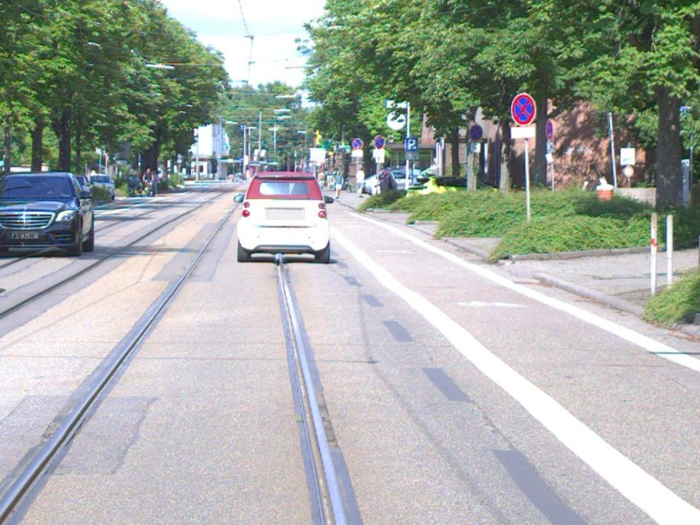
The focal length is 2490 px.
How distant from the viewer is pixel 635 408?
16473 millimetres

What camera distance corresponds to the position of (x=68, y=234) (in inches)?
1741

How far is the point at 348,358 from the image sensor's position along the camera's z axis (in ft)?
66.0

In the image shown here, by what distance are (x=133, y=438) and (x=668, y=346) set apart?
31.7 feet

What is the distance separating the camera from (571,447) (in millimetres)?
14032

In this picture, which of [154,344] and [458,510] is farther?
[154,344]

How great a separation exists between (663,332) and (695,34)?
20.1m

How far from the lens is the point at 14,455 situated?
43.0ft

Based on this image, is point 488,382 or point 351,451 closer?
point 351,451

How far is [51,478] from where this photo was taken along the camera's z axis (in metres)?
12.2

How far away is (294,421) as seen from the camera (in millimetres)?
15063

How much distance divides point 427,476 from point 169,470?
131 centimetres

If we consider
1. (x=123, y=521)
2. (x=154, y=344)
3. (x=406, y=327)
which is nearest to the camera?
(x=123, y=521)

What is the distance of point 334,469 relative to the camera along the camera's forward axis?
13.0 meters

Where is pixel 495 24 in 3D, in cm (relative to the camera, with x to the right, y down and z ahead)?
(424, -690, 7262)

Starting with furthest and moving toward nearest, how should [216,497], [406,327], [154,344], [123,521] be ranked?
[406,327], [154,344], [216,497], [123,521]

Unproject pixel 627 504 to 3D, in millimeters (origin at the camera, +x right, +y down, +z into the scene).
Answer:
(1282, 1113, 11606)

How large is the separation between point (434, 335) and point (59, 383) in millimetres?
6546

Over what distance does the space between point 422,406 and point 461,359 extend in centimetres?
416

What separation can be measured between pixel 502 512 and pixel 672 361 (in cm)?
995

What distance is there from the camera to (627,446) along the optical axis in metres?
14.2

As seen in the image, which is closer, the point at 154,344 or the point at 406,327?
the point at 154,344

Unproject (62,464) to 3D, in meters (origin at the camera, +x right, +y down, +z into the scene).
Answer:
(-1.49, 1.03, 12.83)
